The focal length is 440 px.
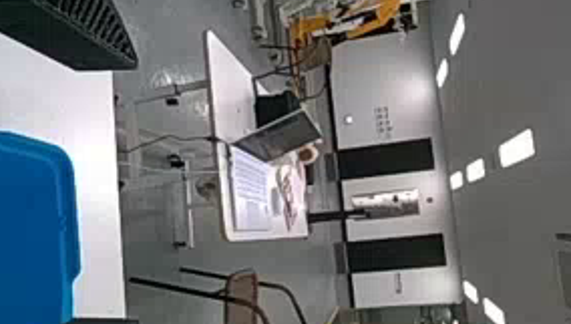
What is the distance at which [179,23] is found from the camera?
282.0cm

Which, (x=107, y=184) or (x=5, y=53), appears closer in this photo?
(x=5, y=53)

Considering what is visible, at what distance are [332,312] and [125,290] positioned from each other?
653.9 cm

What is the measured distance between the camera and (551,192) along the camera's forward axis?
410.1 centimetres

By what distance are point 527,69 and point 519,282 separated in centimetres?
261.7

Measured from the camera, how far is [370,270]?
8.723 m

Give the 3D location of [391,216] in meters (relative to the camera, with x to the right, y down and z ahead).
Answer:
(2.111, 1.091, 8.609)

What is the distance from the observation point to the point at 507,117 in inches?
203.73

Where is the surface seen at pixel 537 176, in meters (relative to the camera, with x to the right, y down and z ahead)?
(2.607, 0.147, 4.409)

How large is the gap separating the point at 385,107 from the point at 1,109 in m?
8.343

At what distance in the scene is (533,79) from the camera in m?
4.325

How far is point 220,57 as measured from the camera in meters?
1.318

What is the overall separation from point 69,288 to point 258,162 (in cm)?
111.4

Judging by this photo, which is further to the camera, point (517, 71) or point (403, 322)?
point (403, 322)

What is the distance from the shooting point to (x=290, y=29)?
21.012ft

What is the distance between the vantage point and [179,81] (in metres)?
2.721

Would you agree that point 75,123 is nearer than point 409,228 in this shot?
Yes

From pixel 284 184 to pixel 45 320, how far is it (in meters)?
1.468

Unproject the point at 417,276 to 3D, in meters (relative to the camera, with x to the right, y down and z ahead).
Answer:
(2.637, 2.298, 8.516)

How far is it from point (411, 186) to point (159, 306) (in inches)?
278.04

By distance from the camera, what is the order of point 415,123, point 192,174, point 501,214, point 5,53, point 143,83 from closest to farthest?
point 5,53, point 192,174, point 143,83, point 501,214, point 415,123

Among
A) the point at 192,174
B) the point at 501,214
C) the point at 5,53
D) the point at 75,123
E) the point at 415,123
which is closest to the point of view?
the point at 5,53

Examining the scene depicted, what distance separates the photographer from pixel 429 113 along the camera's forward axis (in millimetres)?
8245
